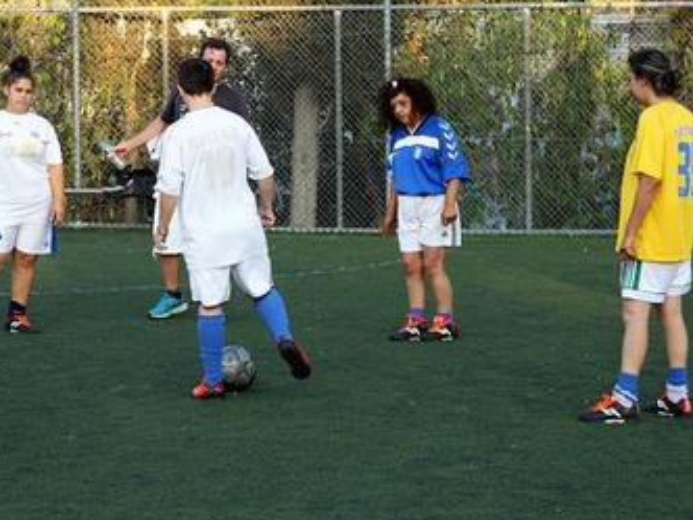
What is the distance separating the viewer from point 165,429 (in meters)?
8.75

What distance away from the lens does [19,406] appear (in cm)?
941

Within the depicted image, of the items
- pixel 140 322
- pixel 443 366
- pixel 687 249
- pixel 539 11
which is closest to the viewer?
pixel 687 249

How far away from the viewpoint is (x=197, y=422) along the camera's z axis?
29.2 feet

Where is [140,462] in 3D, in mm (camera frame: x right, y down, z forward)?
(-870, 858, 7994)

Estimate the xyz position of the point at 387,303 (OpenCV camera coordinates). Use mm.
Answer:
(288, 311, 13477)

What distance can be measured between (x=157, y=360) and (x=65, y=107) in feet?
31.4

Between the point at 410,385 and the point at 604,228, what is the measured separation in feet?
31.4

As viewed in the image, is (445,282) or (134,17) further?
(134,17)

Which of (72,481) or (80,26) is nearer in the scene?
(72,481)

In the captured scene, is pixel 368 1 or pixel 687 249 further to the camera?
pixel 368 1

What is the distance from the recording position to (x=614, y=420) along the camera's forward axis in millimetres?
8801

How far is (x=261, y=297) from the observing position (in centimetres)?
952

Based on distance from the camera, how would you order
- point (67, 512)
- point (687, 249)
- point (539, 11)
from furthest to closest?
point (539, 11), point (687, 249), point (67, 512)

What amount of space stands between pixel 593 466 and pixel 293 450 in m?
1.31

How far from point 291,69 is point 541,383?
1024cm

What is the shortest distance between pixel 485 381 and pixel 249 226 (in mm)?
1570

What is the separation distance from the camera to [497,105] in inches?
765

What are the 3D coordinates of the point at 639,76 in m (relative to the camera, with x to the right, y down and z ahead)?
(1.33, -0.83, 8.66)

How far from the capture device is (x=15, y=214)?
1219 cm

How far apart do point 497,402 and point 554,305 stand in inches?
156

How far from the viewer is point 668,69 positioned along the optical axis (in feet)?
28.2

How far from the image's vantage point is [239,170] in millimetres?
9426
